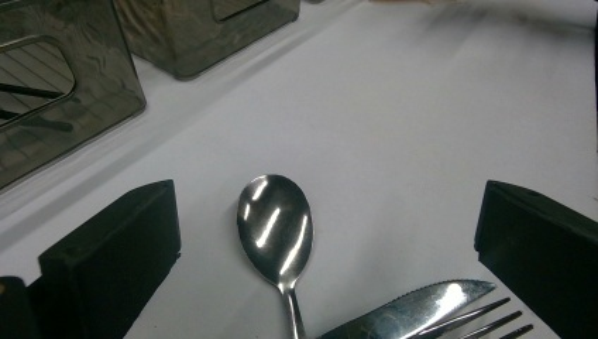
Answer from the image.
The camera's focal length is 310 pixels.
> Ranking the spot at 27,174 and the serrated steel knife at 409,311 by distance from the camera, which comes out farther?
The spot at 27,174
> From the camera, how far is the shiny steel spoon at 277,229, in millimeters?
141 mm
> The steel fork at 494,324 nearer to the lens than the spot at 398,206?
Yes
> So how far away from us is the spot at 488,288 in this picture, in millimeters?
139 mm
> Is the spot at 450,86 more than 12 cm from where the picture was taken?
Yes
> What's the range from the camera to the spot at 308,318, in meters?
0.125 m
